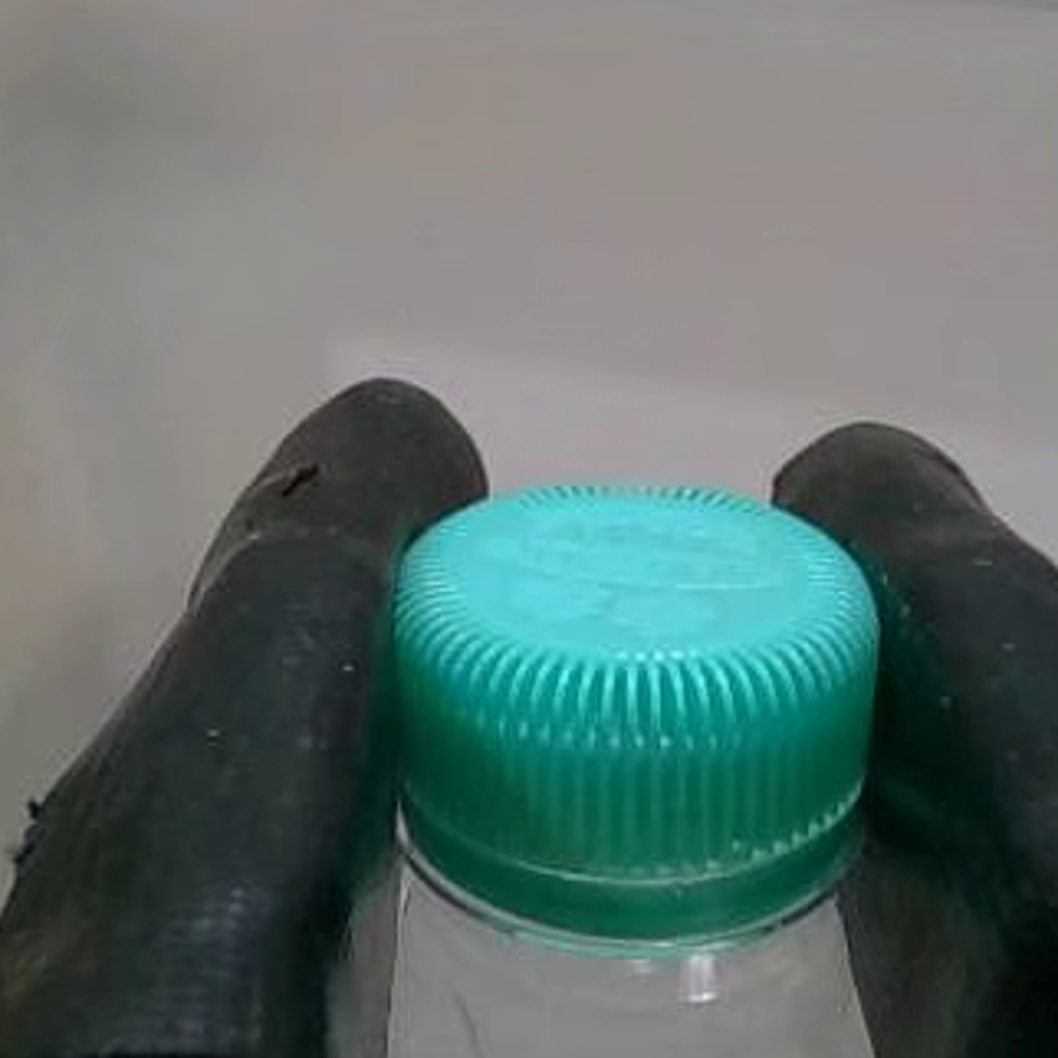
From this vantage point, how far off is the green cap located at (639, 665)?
6.7 cm.

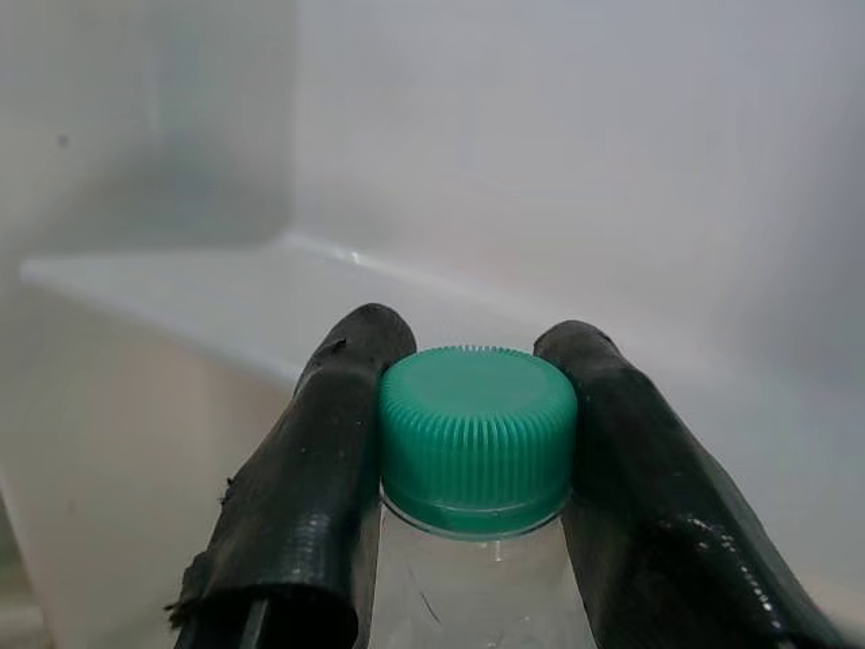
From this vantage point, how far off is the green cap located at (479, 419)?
6.9 cm.

